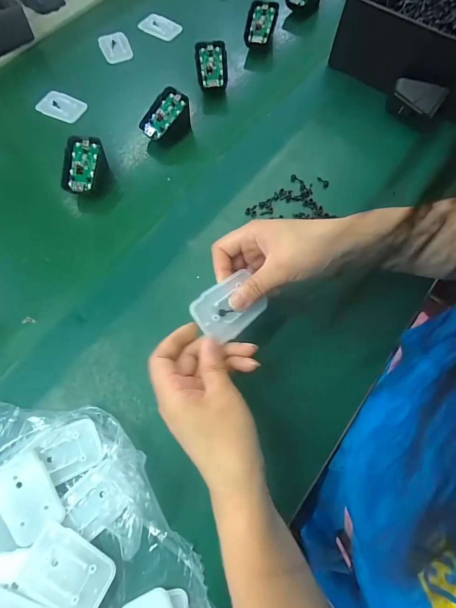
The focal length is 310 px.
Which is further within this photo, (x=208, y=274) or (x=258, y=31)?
(x=258, y=31)

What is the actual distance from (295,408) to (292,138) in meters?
0.361

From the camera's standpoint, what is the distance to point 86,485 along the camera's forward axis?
277mm

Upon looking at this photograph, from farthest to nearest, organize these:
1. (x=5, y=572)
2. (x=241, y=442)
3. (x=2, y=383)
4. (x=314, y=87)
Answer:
(x=314, y=87) > (x=2, y=383) > (x=5, y=572) > (x=241, y=442)

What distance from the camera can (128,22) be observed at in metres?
0.519

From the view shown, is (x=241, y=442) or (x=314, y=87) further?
(x=314, y=87)

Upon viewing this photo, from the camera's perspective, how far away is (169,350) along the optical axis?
0.249 m

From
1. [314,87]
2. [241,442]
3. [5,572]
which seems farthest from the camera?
[314,87]

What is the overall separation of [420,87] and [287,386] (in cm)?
42.0

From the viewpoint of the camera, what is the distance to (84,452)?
0.936 ft

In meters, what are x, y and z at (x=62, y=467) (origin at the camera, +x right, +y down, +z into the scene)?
(-0.146, 0.146, 0.280)

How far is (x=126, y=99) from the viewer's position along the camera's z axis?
0.575 metres

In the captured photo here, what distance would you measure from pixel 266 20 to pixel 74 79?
1.089 feet

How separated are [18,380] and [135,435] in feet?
0.428

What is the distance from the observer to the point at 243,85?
48.1cm

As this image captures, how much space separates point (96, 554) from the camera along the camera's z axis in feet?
0.840

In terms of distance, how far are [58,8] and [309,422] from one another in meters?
0.759

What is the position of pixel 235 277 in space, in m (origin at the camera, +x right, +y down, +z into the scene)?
(0.007, -0.024, 0.279)

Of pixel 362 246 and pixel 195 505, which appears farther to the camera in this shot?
pixel 195 505

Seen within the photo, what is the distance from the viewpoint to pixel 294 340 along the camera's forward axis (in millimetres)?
343

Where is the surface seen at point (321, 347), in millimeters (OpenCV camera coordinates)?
(101, 47, 339)

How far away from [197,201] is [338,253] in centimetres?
20.4

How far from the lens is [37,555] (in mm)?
253
